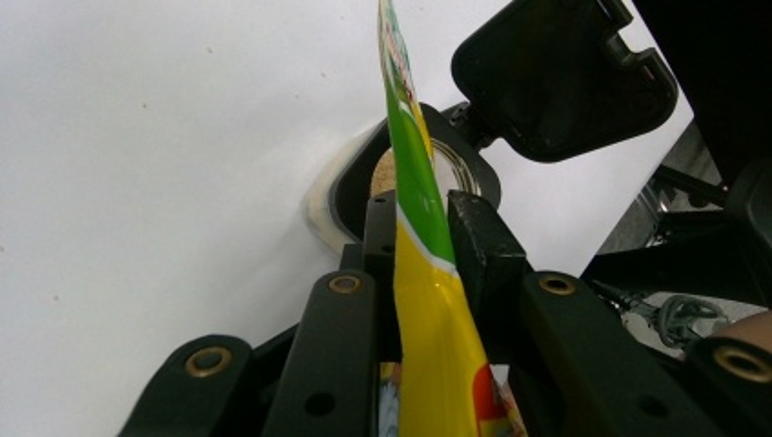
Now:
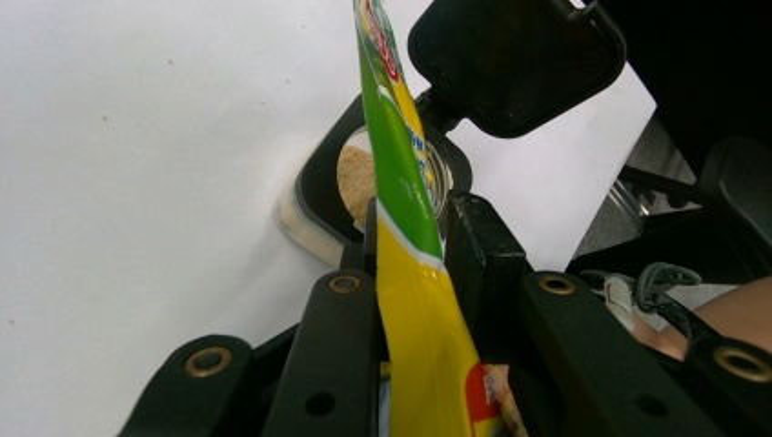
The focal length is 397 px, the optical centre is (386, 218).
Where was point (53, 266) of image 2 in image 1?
[94, 248]
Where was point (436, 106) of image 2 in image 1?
[472, 123]
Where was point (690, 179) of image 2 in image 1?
[716, 179]
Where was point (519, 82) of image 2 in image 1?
[561, 113]
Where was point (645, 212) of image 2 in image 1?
[663, 208]
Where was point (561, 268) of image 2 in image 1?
[575, 276]
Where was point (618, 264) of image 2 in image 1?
[635, 274]
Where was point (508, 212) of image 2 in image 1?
[529, 218]
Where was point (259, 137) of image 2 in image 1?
[292, 131]
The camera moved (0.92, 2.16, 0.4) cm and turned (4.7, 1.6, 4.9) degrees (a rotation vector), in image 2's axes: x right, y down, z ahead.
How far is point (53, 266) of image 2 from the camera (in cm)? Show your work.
Match in image 1: (94, 248)
Lens distortion: small
Without the rotation = (94, 248) rotated by (-4.7, -1.6, -4.9) degrees = (78, 308)
Shift in y = 308 - 266 = 42 px
Pixels from centre = 308 - 218 = 90 px
Depth = (focal length * move down - pixels from centre * move ahead) / shift = (397 * 2.16 - 90 * 0.4) / 42 = (857.52 - 36) / 42 = 821.52 / 42 = 19.6 cm
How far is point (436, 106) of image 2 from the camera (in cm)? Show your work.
Match in image 1: (472, 123)
Lens distortion: small
Without the rotation = (472, 123) rotated by (-4.7, -1.6, -4.9) degrees = (452, 151)
Shift in y = 151 - 106 = 45 px
Pixels from centre = 151 - 218 = -67 px
Depth = (focal length * move down - pixels from centre * move ahead) / shift = (397 * 2.16 - (-67) * 0.4) / 45 = (857.52 - (-26.8)) / 45 = 884.32 / 45 = 19.7 cm
